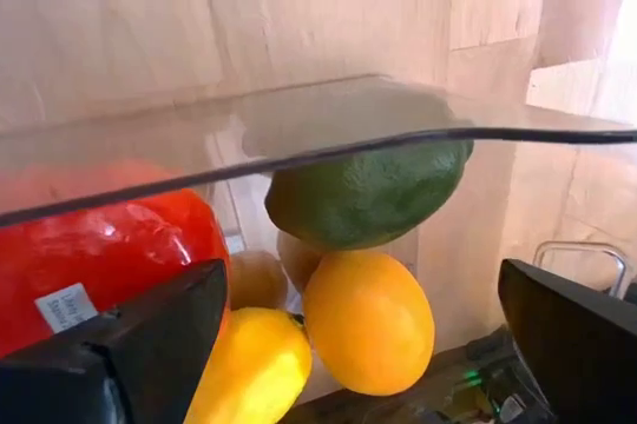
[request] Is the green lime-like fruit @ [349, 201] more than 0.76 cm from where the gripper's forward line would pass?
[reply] yes
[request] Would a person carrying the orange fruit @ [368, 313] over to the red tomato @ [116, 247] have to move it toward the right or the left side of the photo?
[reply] left
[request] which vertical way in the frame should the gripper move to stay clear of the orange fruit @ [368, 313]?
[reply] up
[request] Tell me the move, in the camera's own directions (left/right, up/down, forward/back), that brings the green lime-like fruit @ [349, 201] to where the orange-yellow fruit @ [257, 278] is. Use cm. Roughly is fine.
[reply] left: 4 cm, down: 4 cm and forward: 7 cm
